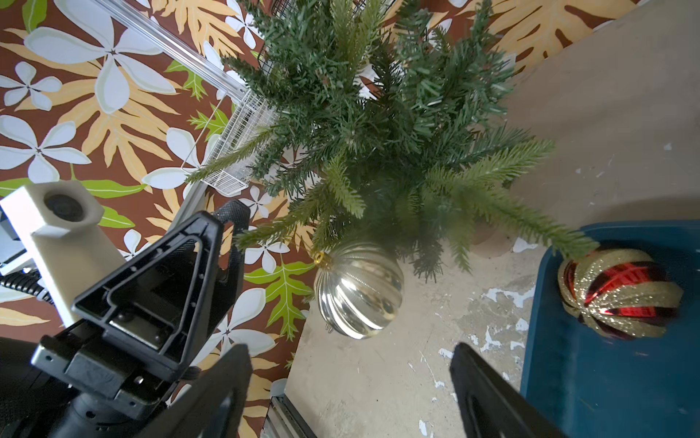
> How deep is the gold-and-white bauble at 358,285 relative to the fingertips, in the gripper's pointing direction in millimeters? Answer in JSON.
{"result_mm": 75}
> What is the lateral distance, with direction, from the gripper tips to the gold-and-white bauble at 358,285 in millimeters? Answer in JSON. Count right as positive.
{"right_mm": 6}
